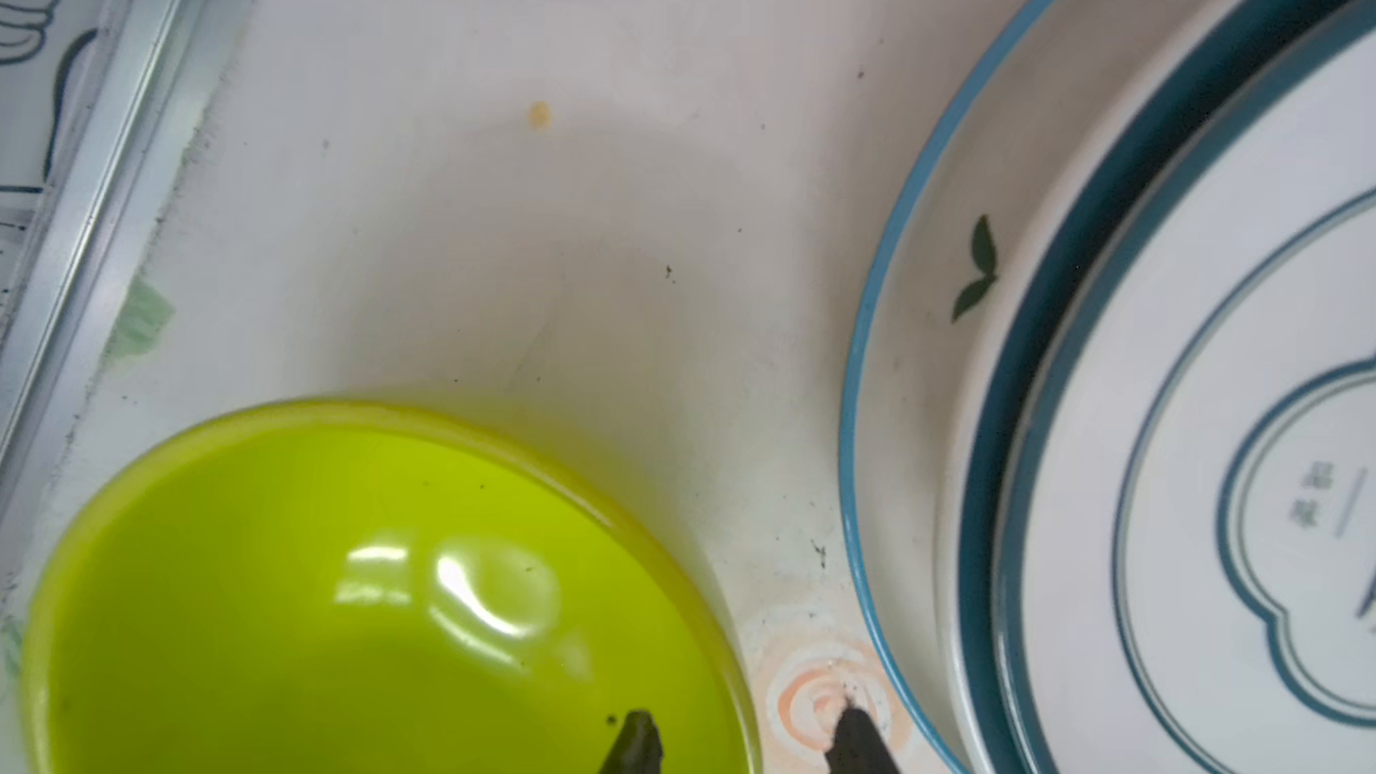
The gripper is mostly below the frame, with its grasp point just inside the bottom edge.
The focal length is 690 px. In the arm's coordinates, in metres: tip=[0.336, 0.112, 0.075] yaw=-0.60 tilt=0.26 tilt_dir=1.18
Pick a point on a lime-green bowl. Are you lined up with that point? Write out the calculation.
Lime-green bowl: pixel (346, 676)
Where the gripper would land: (746, 726)
Gap right in the picture ~ -0.087 m
Gap up in the picture ~ -0.022 m, ignoring height (the point only appears above the landing spot because of the viewpoint)
Picture right, in the arm's axes = (cos(yaw), sin(yaw)) = (cos(-0.60), sin(-0.60)) = (0.825, -0.565)
Picture up, in the arm's axes = (-sin(yaw), cos(yaw)) = (0.565, 0.825)
Move = gap right * picture right + gap up * picture up = -0.087 * (0.825, -0.565) + (-0.022) * (0.565, 0.825) = (-0.084, 0.031) m
Goal = tip + move = (0.336, 0.112) + (-0.084, 0.031) = (0.252, 0.143) m
Distance to move = sqrt((-0.084)**2 + 0.031**2) = 0.090 m
Lined up (within 0.02 m)? 0.090 >= 0.02, so no
